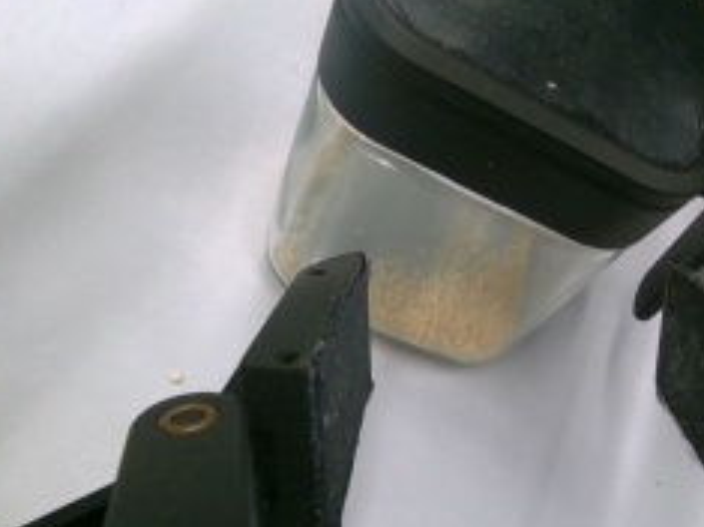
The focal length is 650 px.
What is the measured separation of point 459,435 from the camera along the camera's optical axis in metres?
0.168

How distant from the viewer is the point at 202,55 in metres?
0.209

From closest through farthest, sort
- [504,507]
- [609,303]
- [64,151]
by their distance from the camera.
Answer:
[504,507]
[64,151]
[609,303]

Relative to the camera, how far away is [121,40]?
0.204 meters

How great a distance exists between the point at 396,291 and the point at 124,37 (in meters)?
0.117

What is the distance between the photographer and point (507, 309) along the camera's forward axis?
0.480 ft

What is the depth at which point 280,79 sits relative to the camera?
0.698 ft

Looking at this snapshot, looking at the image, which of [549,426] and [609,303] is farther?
[609,303]

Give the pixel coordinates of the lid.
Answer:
(549, 40)

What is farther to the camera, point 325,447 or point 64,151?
point 64,151

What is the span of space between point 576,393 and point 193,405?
0.139m

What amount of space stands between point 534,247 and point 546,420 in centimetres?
7.0

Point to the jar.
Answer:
(447, 259)

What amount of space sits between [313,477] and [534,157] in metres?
0.067

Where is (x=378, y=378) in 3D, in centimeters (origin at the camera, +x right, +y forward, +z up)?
(0.7, 17.0, -3.0)

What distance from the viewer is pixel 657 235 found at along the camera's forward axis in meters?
0.225

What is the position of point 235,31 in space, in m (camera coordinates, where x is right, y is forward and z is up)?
(-0.036, 0.218, 0.073)

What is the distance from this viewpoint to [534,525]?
0.160m

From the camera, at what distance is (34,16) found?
200mm
